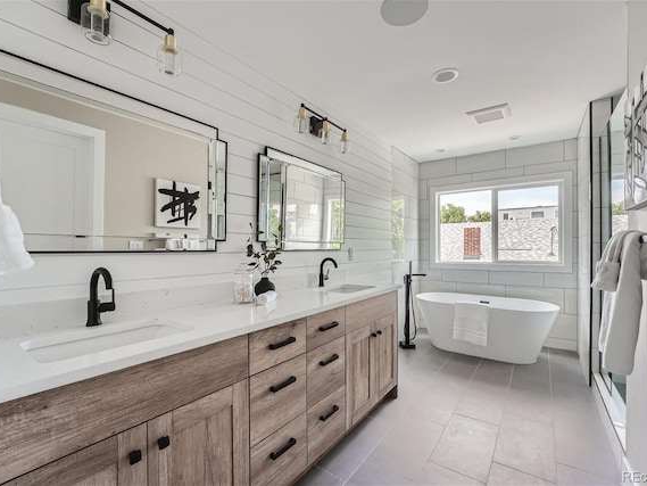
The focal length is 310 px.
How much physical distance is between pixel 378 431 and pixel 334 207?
1.84 meters

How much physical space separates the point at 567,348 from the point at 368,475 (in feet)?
10.8

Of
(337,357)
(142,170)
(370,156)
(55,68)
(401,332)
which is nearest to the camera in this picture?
(55,68)

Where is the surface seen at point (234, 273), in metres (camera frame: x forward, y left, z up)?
(1.85, 0.52, -0.18)

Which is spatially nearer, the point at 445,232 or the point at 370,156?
the point at 370,156

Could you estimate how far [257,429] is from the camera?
1363mm

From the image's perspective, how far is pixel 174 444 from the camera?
1081 mm

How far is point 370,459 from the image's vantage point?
6.13 feet

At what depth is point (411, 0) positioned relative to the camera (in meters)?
1.56

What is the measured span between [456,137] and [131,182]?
3.32 meters

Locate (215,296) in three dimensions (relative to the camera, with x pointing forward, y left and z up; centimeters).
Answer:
(186, 64, -32)

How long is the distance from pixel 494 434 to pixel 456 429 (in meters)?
0.24

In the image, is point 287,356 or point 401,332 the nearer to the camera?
point 287,356

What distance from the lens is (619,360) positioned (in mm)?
1130

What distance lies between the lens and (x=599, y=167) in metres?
2.63

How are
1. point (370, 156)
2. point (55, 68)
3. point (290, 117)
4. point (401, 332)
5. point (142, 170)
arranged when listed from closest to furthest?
point (55, 68), point (142, 170), point (290, 117), point (370, 156), point (401, 332)

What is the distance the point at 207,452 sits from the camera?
1.18m

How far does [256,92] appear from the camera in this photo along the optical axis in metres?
2.18

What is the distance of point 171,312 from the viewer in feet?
5.24

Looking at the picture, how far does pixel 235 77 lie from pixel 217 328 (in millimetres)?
1627

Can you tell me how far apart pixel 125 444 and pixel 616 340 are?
1.73 metres

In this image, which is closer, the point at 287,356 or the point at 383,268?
the point at 287,356

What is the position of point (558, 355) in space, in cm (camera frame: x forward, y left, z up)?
(348, -269, -129)
